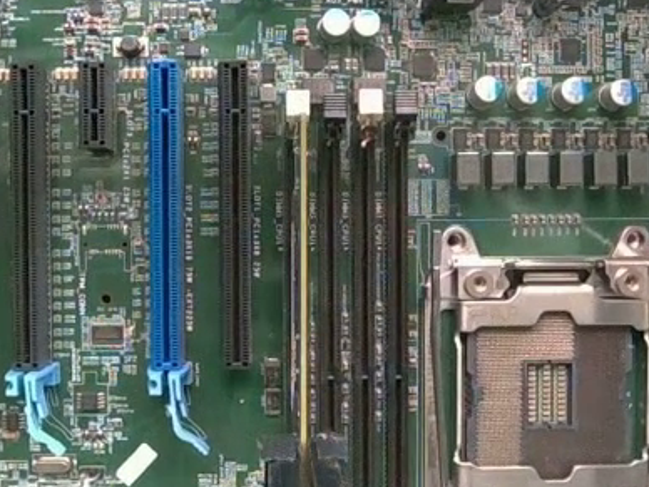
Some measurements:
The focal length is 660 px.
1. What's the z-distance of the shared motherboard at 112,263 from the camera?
0.196 m.
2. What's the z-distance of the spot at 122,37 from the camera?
0.192 m.
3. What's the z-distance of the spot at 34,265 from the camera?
0.186 m.
